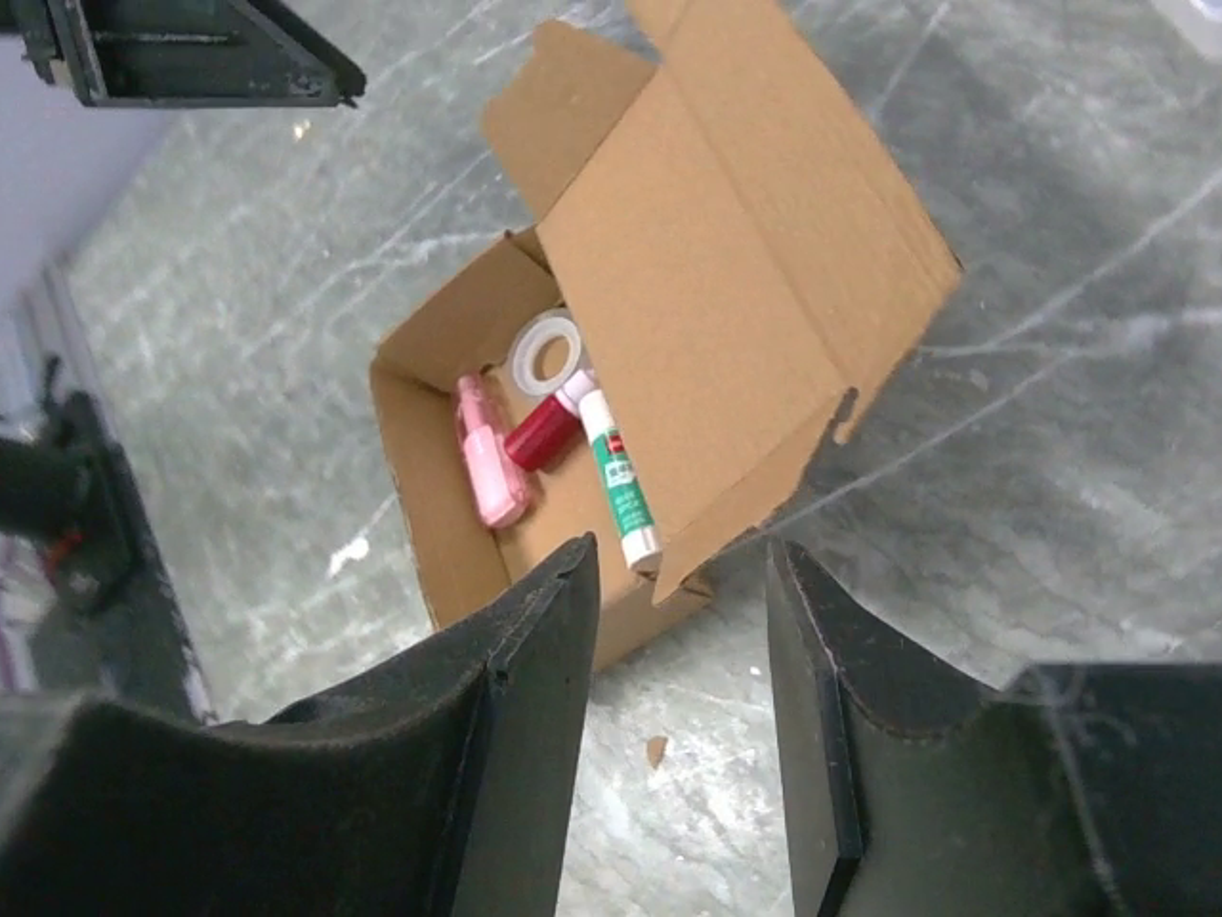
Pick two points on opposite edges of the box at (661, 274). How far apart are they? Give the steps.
True size ~ 24.7 cm
Edge pixels: (426, 599), (818, 59)
Apparent size = sqrt((818 - 426)**2 + (599 - 59)**2) = 667 px
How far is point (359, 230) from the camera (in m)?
0.52
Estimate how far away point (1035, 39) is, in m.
0.34
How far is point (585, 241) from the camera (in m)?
0.34
